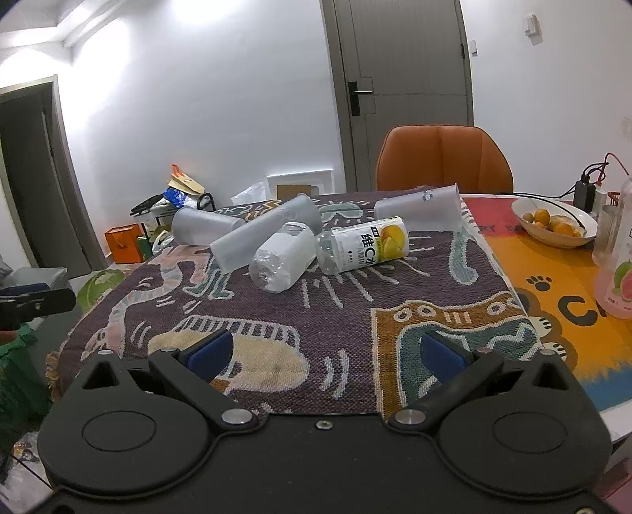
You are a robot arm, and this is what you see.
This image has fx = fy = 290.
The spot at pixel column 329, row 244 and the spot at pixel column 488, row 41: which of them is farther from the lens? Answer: The spot at pixel column 488, row 41.
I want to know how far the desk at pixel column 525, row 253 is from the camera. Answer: Roughly 41.5 cm.
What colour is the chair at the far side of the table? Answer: The chair is orange-brown.
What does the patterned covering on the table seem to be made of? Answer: Woven fabric.
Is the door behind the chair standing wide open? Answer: No, it's closed.
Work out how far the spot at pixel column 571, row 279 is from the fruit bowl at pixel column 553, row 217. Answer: Roughly 18.5 cm.
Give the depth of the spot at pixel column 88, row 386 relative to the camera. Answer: Roughly 5.9 cm.
